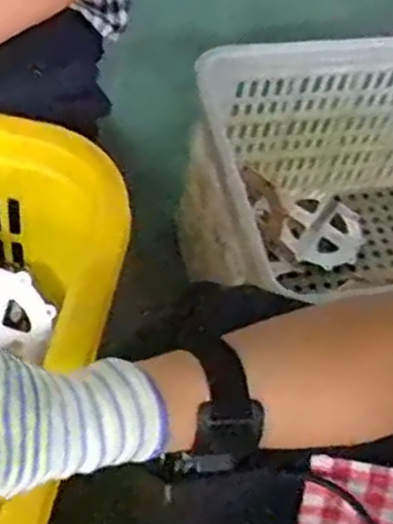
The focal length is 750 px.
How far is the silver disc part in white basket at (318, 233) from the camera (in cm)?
103.2
